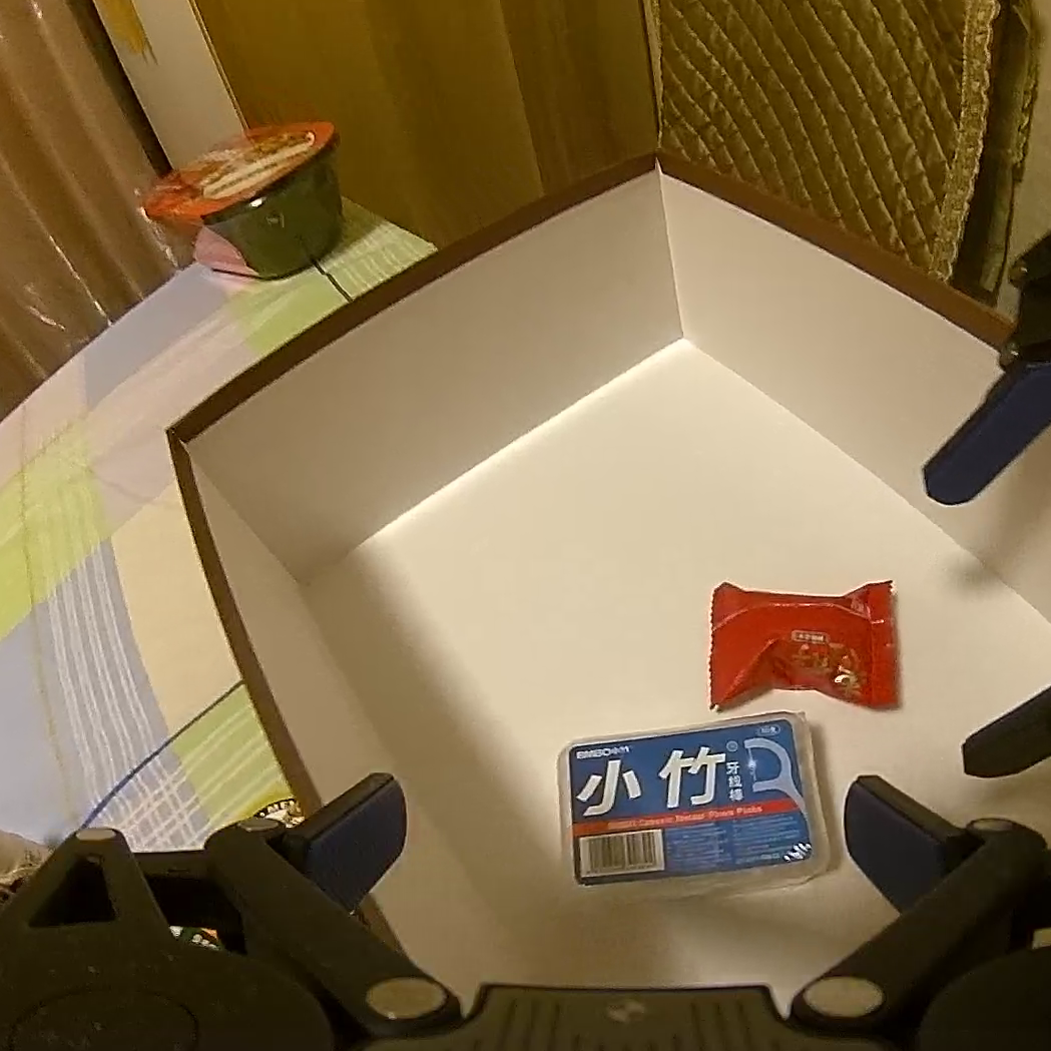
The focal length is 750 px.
Of the red snack packet at (805, 645) and the instant noodle bowl at (267, 199), the one in front from the camera's view is the red snack packet.
The nearer to the camera, of the checked tablecloth at (21, 565) and the blue floss pick case at (699, 818), is the blue floss pick case.
The white box at (482, 295) sits 29.7 centimeters from the camera.
The distance of the instant noodle bowl at (267, 199) from the white box at (482, 295) is about 28.1 centimeters.
Along its longest axis, the blue floss pick case at (699, 818) measures 8.2 centimeters.
